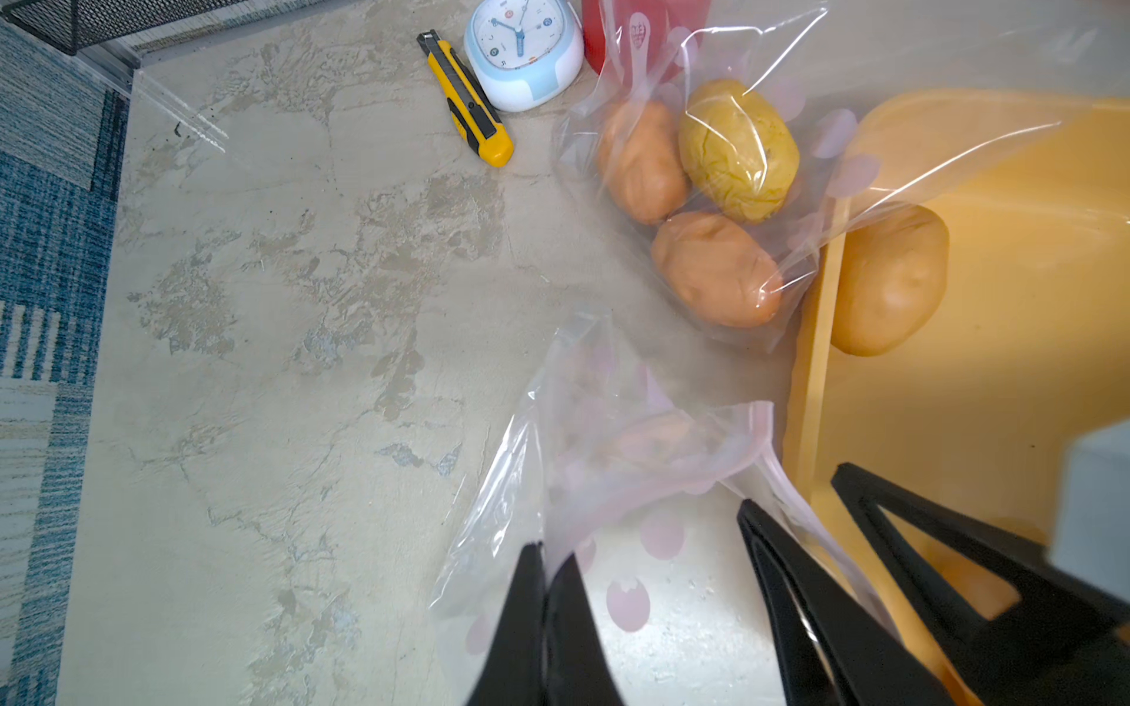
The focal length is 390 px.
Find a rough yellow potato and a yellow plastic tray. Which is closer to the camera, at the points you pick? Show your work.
Rough yellow potato: pixel (739, 153), depth ≈ 23.4 cm
Yellow plastic tray: pixel (959, 415), depth ≈ 26.3 cm
Depths: 23.4 < 26.3
Answer: rough yellow potato
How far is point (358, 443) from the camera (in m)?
0.33
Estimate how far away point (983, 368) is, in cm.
26.6
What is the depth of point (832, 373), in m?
0.28
